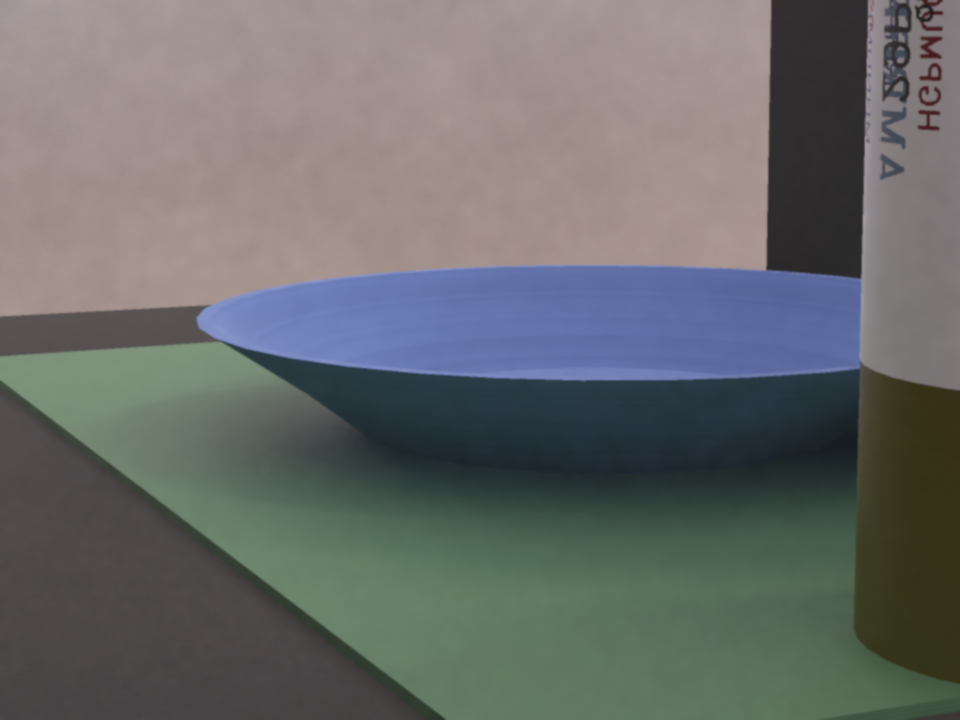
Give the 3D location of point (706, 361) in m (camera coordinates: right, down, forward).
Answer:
(0.054, 0.000, 0.518)

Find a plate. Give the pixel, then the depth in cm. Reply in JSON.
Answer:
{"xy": [568, 342], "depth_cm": 53.1}

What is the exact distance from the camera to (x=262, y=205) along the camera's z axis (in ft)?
2.939

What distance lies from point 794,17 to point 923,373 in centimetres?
40.7

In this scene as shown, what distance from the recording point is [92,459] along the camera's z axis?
447 millimetres

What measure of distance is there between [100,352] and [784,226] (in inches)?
9.32

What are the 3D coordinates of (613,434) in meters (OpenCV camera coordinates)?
(0.025, 0.014, 0.407)

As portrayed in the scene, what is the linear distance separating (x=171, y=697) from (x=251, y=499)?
111 millimetres

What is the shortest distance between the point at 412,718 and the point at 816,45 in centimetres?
42.1

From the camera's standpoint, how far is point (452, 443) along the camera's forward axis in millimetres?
423

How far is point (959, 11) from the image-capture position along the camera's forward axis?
10.96 inches

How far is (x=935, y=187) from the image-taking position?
28.5 cm

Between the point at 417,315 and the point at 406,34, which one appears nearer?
the point at 417,315

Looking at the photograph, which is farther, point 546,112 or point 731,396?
point 546,112

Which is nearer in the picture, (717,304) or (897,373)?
(897,373)

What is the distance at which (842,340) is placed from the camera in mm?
504

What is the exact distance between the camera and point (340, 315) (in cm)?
51.4

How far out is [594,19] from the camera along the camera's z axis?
0.938 metres
